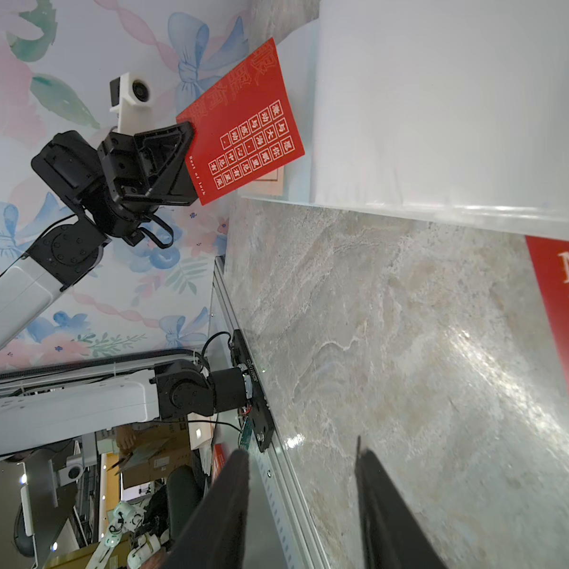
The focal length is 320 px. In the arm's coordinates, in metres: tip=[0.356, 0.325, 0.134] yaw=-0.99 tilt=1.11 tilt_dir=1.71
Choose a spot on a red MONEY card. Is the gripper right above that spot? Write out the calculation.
Red MONEY card: pixel (247, 141)
Spot straight below the gripper: (530, 390)
Error right in the picture: about -0.214 m
Error up in the picture: about 0.159 m
Picture right, in the arm's axes = (cos(yaw), sin(yaw)) = (cos(-0.99), sin(-0.99)) = (0.549, -0.836)
Picture up, in the arm's axes = (-sin(yaw), cos(yaw)) = (0.836, 0.549)
Move = error right * picture right + error up * picture up = -0.214 * (0.549, -0.836) + 0.159 * (0.836, 0.549) = (0.015, 0.266) m
Target = tip + move = (0.356, 0.325) + (0.015, 0.266) = (0.371, 0.591) m
Length of the move = sqrt(0.015^2 + 0.266^2) = 0.266 m
Lined up (within 0.02 m)? 0.266 >= 0.02, so no
